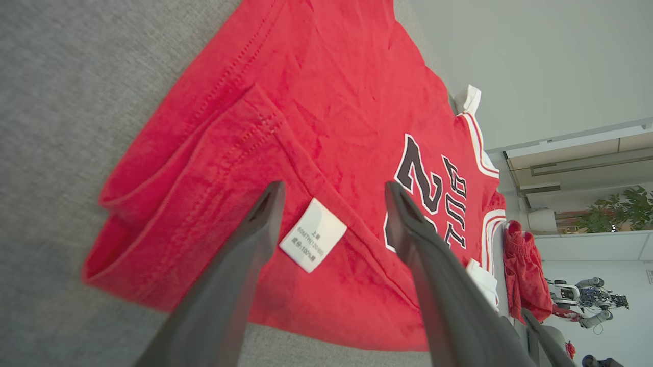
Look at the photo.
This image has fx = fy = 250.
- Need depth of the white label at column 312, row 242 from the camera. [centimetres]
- 12.1cm
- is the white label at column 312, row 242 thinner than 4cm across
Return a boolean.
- true
